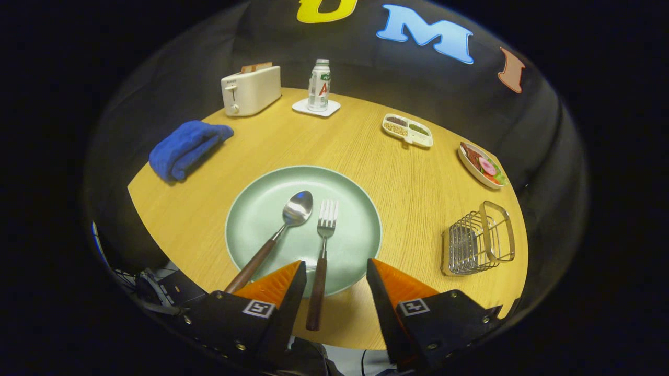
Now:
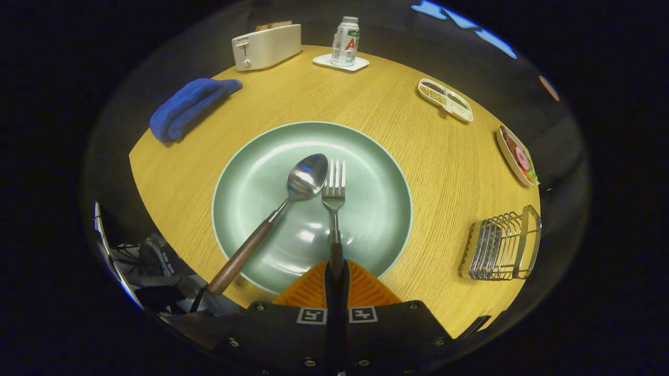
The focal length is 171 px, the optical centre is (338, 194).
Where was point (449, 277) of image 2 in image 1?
[433, 277]
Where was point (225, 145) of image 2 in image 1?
[227, 186]
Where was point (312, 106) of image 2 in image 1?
[296, 152]
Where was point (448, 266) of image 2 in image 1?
[429, 267]
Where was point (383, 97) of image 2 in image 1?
[353, 139]
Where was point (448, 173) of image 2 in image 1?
[413, 194]
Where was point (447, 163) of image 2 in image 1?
[411, 187]
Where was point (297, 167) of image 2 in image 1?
[289, 201]
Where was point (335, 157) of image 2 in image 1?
[319, 194]
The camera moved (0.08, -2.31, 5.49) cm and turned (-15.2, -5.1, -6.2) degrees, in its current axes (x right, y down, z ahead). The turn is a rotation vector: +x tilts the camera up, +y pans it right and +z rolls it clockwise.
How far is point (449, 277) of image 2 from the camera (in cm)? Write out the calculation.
In image 1: (433, 277)
Lens distortion: too large to triangulate
Depth by eye ≈ 16.5 cm
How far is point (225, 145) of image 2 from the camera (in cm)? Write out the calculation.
In image 1: (227, 186)
Lens distortion: too large to triangulate
Depth by eye ≈ 21.1 cm
